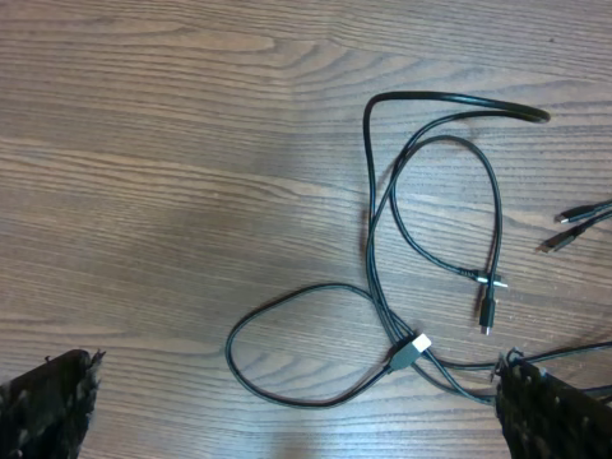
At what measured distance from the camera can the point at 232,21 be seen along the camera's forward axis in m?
0.370

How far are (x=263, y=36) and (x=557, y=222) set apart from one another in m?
0.312

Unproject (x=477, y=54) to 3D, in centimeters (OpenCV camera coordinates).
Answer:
(15.1, -15.4, 36.5)

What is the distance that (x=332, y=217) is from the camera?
1.238 ft

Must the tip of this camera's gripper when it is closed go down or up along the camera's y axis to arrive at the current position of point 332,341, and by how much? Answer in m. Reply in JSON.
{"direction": "down", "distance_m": 0.070}

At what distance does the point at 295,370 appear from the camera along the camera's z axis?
1.273ft

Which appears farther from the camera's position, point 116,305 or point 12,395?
point 116,305

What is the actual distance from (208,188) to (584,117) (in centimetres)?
34.1

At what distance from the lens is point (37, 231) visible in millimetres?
388

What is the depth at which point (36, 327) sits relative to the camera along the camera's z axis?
39.4cm

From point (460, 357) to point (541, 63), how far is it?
0.273m

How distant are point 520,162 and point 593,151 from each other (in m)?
0.064

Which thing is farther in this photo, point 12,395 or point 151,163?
point 151,163

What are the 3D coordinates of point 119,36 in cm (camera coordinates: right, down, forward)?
(-17.0, -17.6, 37.4)

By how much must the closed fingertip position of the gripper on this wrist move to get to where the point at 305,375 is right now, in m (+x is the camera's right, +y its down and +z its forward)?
(0.001, 0.103, 0.293)

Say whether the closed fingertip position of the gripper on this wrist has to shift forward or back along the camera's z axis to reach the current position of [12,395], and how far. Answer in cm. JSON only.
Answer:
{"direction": "back", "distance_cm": 2.5}

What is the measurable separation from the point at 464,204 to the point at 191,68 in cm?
27.5

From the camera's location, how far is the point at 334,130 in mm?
373

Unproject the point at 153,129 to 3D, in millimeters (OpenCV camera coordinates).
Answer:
(-140, -92, 378)

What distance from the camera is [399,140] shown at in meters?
0.371

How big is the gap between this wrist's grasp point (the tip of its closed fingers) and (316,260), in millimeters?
286

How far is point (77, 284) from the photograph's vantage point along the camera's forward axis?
39.0 cm

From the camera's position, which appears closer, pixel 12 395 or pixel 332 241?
pixel 12 395

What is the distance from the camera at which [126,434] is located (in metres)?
0.398

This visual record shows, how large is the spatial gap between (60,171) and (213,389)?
25.1 cm
